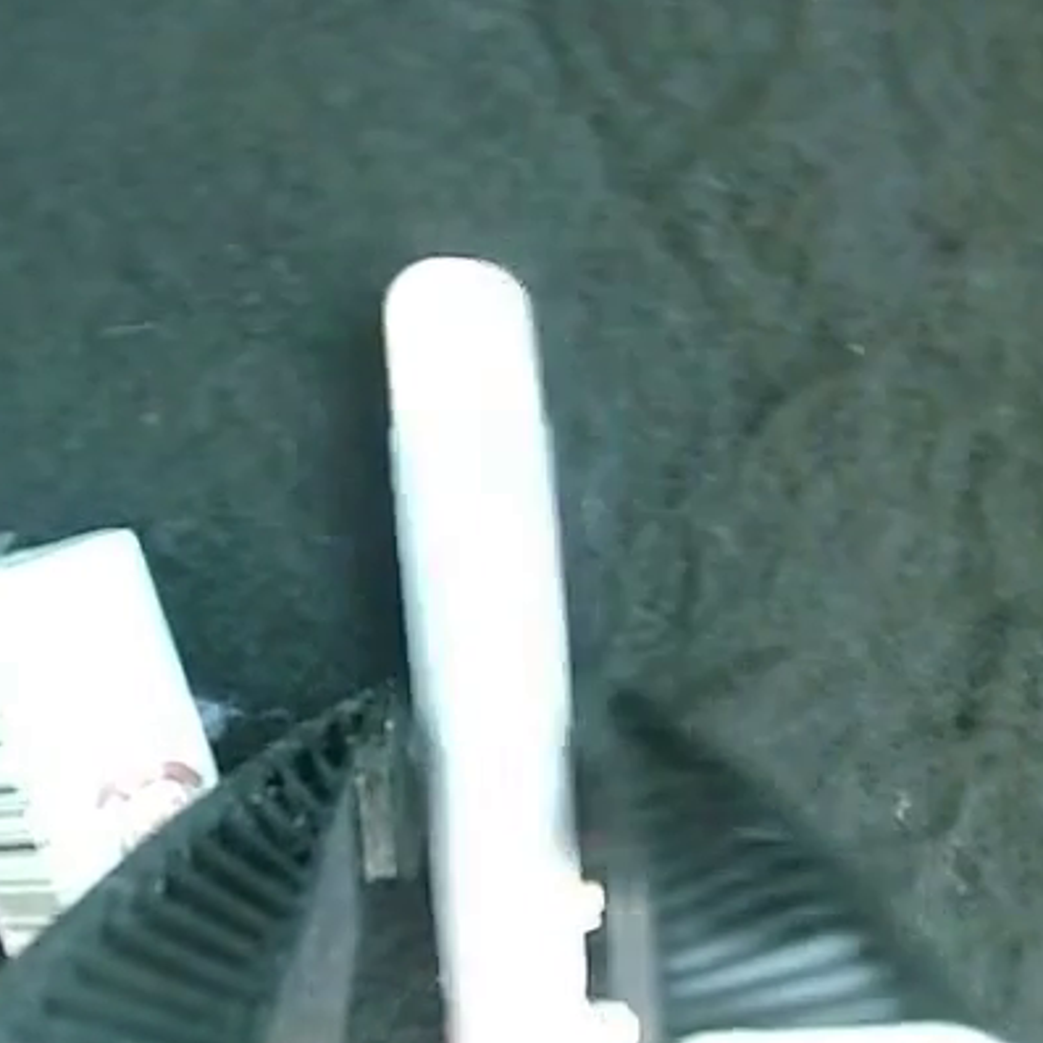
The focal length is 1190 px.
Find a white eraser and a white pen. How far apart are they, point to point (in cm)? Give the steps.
White eraser: at (48, 708), depth ≈ 13.6 cm
White pen: at (476, 589), depth ≈ 12.9 cm
Gap across the image ≈ 5.1 cm
Depth gap = 13.6 − 12.9 = 0.7 cm
Straight-line distance = √(gap across the image² + depth gap²) = √(5.1² + 0.7²) = 5.1 cm
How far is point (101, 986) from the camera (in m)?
0.09
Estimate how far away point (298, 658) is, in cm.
15.5
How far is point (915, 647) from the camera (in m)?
0.15
